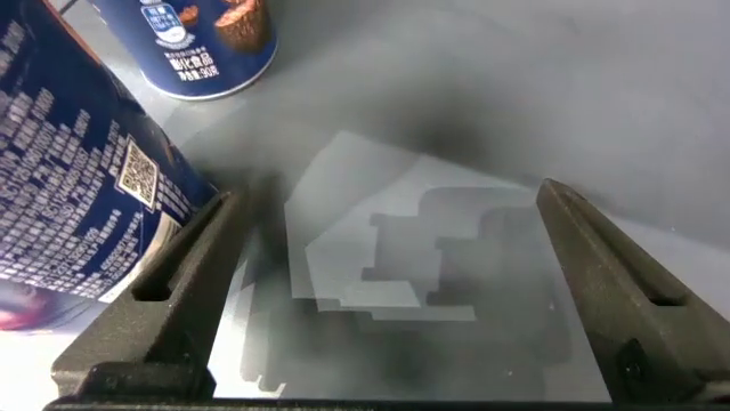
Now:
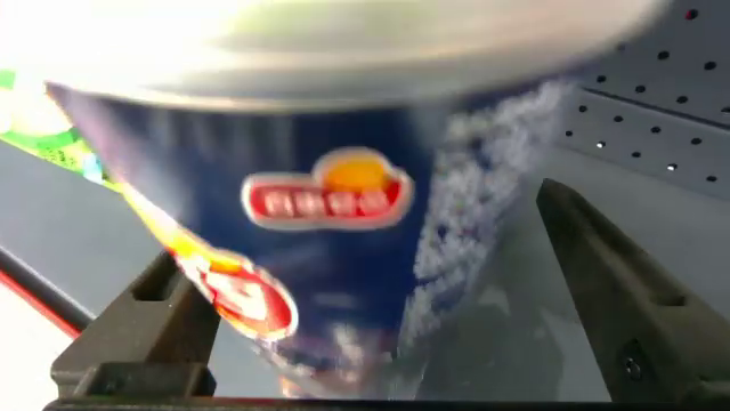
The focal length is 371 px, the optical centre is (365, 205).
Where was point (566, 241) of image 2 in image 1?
on the gripper
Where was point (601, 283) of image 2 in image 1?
on the gripper
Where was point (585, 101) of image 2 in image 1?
out of view
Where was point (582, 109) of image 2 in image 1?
out of view
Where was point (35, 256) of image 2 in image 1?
out of view
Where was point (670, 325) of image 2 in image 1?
on the gripper
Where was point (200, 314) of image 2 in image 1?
on the gripper
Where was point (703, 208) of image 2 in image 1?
out of view
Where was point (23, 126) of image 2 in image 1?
out of view
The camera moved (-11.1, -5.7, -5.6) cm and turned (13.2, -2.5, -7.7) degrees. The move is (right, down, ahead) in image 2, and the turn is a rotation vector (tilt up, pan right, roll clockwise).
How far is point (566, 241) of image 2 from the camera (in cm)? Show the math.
In image 1: it moves with the camera, so can't triangulate
Depth: about 10.5 cm
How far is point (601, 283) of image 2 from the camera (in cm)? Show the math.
In image 1: it moves with the camera, so can't triangulate
Depth: about 8.7 cm
